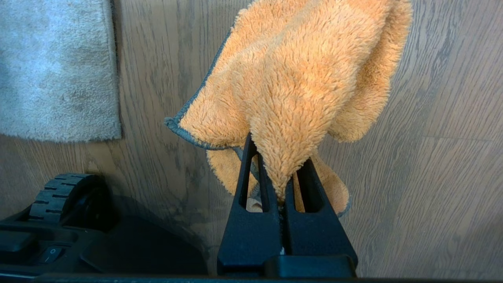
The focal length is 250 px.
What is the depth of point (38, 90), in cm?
42.2
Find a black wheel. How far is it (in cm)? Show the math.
Position in the image: (56, 199)
Endpoints: (50, 180), (72, 207)
Size in pixels = sqrt((72 - 50)**2 + (207 - 180)**2) = 35 px
Actual size ~ 6.0 cm
Depth = focal length * actual size / size in pixels = 250 * 6.0 / 35 = 42.9 cm
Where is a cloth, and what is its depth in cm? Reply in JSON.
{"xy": [58, 68], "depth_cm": 40.8}
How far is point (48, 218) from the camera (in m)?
0.386
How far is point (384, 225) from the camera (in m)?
0.522
